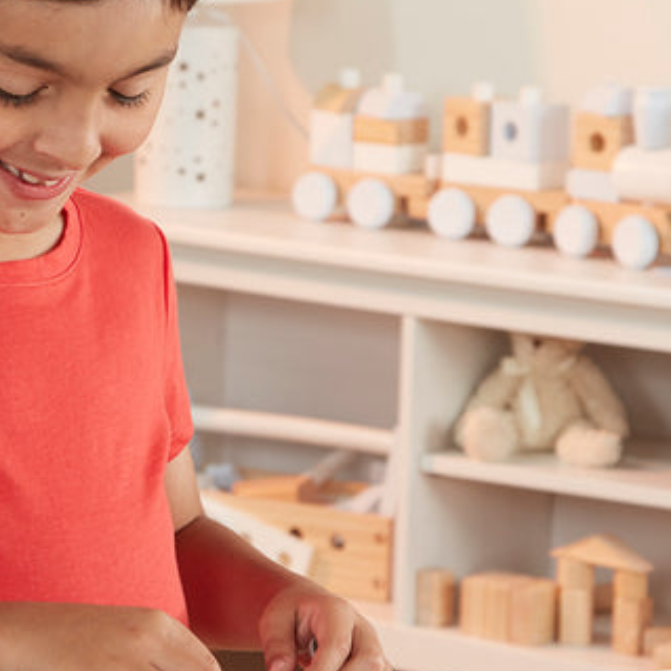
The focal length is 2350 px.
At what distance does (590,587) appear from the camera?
301 centimetres

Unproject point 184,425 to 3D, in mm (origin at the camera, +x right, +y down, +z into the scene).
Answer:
(-93, 55, 1434)

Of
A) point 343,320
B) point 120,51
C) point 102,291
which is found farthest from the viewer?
point 343,320

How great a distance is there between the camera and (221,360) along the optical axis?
362 cm

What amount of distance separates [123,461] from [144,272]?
0.43 feet

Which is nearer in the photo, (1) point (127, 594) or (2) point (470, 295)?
(1) point (127, 594)

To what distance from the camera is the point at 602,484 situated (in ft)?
9.60

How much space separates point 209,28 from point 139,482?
203 cm

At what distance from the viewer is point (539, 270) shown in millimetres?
2911

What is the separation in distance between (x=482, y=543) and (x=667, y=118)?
0.63 meters

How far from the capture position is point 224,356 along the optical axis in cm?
362

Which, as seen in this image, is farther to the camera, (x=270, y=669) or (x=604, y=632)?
(x=604, y=632)

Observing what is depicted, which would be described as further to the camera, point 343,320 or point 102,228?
point 343,320

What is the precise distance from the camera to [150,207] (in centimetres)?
331

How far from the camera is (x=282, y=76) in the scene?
3.56 m

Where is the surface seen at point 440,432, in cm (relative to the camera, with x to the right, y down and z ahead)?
(14, 13, 308)

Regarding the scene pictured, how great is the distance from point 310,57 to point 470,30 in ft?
0.93

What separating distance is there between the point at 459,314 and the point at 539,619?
1.34 feet

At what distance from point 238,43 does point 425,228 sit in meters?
0.41

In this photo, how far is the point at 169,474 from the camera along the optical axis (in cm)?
144

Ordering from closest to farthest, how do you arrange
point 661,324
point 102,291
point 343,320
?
point 102,291, point 661,324, point 343,320

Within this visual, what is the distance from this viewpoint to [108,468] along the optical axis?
51.6 inches

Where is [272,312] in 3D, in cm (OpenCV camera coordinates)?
(-10, -4, 357)
